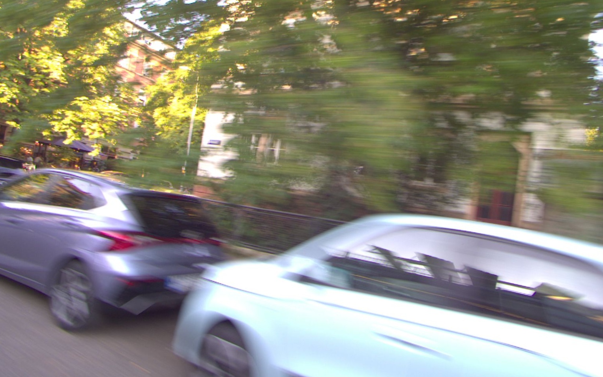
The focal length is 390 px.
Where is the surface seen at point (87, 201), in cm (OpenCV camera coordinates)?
(-214, 12, 393)

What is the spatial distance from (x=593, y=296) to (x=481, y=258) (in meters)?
1.32

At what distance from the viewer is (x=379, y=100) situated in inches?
129

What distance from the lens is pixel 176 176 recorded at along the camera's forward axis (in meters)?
3.25

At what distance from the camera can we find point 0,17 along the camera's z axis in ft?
13.0

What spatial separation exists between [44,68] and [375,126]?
2803 centimetres

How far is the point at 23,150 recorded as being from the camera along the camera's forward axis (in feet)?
91.0

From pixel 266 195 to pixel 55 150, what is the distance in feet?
110

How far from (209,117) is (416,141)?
2417 millimetres

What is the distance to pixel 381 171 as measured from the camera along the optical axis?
3.01 metres

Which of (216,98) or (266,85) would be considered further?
(266,85)

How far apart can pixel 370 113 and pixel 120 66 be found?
4129 mm

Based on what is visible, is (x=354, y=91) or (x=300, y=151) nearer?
(x=300, y=151)

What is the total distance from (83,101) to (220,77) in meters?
2.73

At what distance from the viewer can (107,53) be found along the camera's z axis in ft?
19.0

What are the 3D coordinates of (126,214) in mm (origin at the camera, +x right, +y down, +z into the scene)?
(-1645, 235, 3691)

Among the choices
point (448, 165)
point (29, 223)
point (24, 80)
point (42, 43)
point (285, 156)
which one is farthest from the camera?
point (24, 80)

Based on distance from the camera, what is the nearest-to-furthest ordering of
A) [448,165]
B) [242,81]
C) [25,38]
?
1. [242,81]
2. [25,38]
3. [448,165]

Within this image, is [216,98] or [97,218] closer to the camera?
[216,98]

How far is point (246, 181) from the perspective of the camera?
10.3 ft

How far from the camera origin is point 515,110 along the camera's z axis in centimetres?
576

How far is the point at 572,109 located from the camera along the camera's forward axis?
4.27 meters

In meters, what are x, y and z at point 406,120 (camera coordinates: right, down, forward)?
(0.76, -0.47, 2.80)
